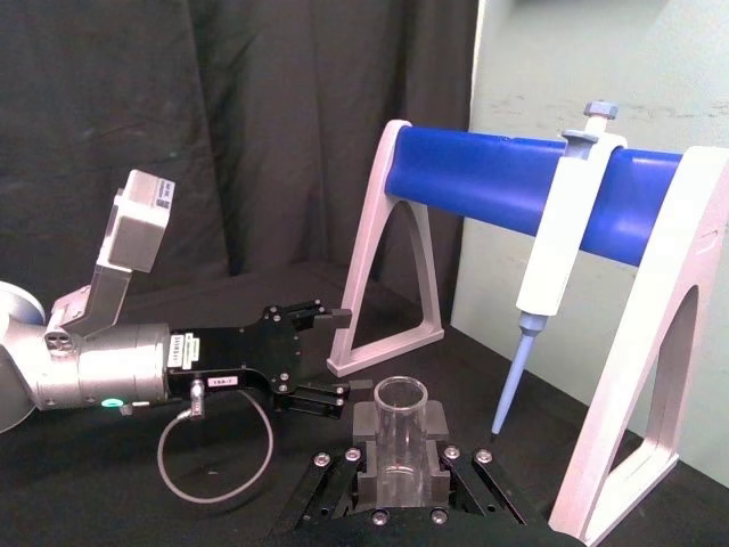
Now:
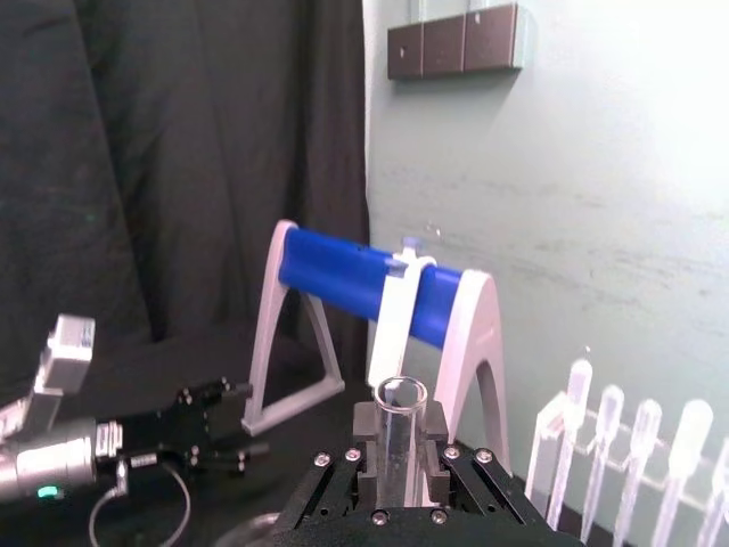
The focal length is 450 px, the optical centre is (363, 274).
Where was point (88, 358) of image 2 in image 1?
[163, 224]
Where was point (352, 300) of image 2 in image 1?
[494, 207]
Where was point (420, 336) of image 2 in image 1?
[599, 250]
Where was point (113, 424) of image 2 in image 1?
[189, 335]
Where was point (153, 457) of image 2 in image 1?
[233, 380]
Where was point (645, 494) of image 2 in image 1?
out of view
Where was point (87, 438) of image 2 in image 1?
[159, 344]
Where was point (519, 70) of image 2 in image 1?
out of view
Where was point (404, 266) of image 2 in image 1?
[593, 140]
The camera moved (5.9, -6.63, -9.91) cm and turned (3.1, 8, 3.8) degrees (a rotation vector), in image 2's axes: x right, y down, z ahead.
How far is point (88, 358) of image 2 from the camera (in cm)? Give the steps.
Same point in image 1: (163, 224)
Lens distortion: small
Without the rotation = (163, 224) rotated by (-3.1, -8, -3.8) degrees = (81, 262)
Shift in y = 262 - 358 = -96 px
Pixels from centre = 262 - 274 = -12 px
Depth = (focal length × move down - pixels from centre × move ahead) / shift = (450 × (-6.63) - (-12) × (-9.91)) / (-96) = (-2983.5 - 118.92) / (-96) = -3102.42 / (-96) = 32.3 cm
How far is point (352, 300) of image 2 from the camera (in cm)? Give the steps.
Same point in image 1: (494, 207)
Lens distortion: small
Without the rotation = (494, 207) rotated by (-3.1, -8, -3.8) degrees = (424, 227)
Shift in y = 227 - 300 = -73 px
Pixels from centre = 227 - 274 = -47 px
Depth = (focal length × move down - pixels from centre × move ahead) / shift = (450 × (-6.63) - (-47) × (-9.91)) / (-73) = (-2983.5 - 465.77) / (-73) = -3449.27 / (-73) = 47.3 cm
